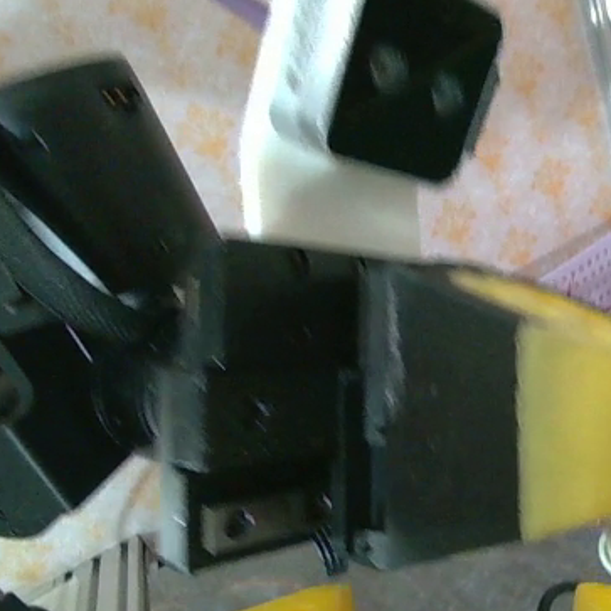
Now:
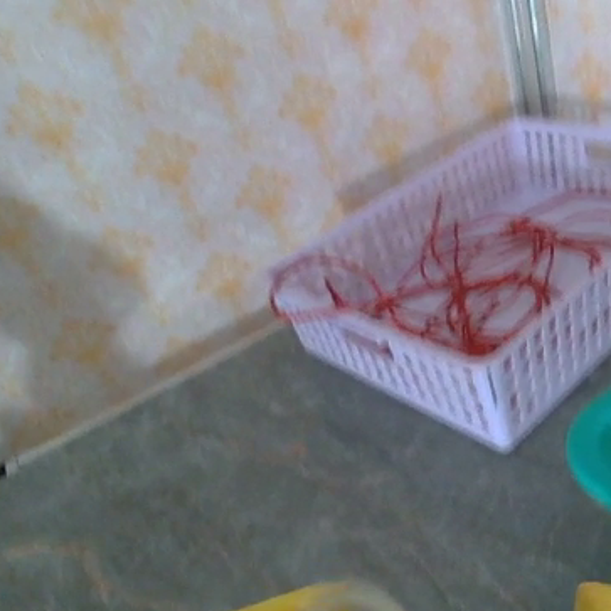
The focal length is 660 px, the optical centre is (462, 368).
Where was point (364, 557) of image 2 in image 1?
[530, 577]
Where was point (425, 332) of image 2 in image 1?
hidden
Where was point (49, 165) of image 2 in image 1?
hidden
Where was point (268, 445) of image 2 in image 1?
hidden
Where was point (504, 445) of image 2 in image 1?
out of view
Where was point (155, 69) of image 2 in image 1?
hidden
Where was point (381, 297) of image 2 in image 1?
hidden
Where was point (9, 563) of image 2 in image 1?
[234, 595]
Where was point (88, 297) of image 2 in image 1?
hidden
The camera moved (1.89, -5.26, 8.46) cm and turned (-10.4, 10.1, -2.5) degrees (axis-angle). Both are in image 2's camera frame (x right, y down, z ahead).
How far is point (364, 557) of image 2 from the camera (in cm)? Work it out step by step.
Same point in image 1: (530, 577)
Lens distortion: small
Corrected for the turn = (530, 577) rotated by (10.4, -10.1, 2.5) degrees = (406, 451)
Shift in y = 451 − 557 = -106 px
Pixels from centre = 451 − 368 = 83 px
Depth = (focal length × move down − pixels from centre × move ahead) / shift = (660 × (-5.26) − 83 × 8.46) / (-106) = (-3471.6 − 702.18) / (-106) = -4173.78 / (-106) = 39.4 cm
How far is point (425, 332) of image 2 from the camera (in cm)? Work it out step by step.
Same point in image 1: hidden, so can't triangulate
Depth by eye ≈ 54.4 cm
